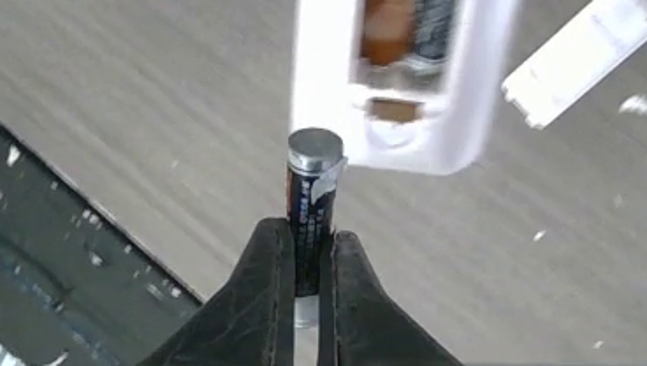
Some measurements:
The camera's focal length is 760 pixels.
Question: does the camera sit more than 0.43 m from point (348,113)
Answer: No.

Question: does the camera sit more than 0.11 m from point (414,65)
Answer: Yes.

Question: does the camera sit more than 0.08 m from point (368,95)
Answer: Yes.

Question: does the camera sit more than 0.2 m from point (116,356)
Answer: Yes.

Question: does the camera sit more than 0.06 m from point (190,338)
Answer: Yes.

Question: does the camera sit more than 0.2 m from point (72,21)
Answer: Yes.

